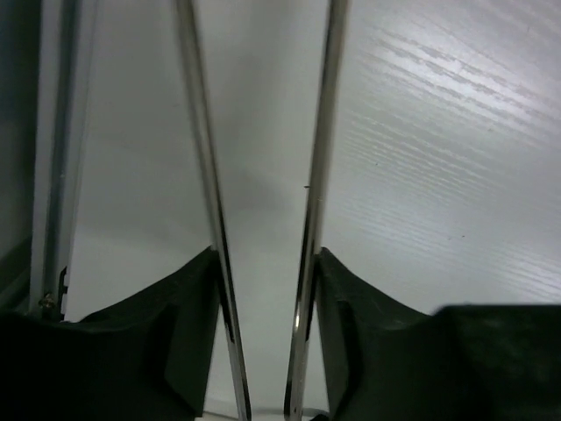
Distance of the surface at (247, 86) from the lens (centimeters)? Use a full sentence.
The z-distance from the camera to the surface at (247, 86) is 15.3 centimeters.

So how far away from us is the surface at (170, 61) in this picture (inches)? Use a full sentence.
From where the picture was taken, the surface at (170, 61) is about 5.8 inches away.

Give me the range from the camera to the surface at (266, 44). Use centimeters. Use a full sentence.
The distance from the camera to the surface at (266, 44) is 14.4 centimeters.

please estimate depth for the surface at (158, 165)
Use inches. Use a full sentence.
The surface at (158, 165) is at a depth of 6.8 inches.

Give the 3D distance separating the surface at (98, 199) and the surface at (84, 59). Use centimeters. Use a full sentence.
Going straight from the surface at (98, 199) to the surface at (84, 59) covers 7.0 centimeters.

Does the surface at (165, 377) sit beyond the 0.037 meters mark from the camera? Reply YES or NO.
YES

